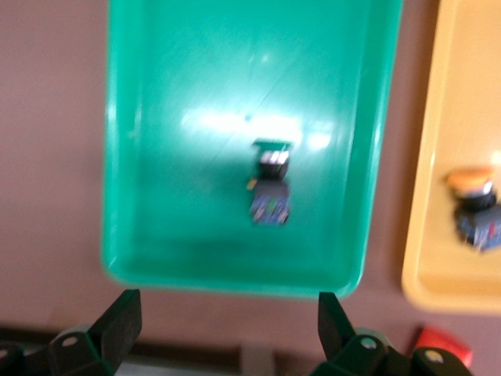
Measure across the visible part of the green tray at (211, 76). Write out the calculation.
Actual size: about 24.9 cm
Edge pixels: (107, 140), (380, 149)
Apparent size = sqrt((380 - 107)^2 + (149 - 140)^2) = 273 px
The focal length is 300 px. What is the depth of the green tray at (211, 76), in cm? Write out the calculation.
Distance = focal length * actual size / apparent size = 300 * 24.9 / 273 = 27.4 cm
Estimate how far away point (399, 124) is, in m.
0.30
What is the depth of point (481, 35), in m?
0.29
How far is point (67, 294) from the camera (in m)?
0.31
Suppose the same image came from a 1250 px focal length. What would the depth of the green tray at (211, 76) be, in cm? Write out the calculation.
Distance = focal length * actual size / apparent size = 1250 * 24.9 / 273 = 114.0 cm
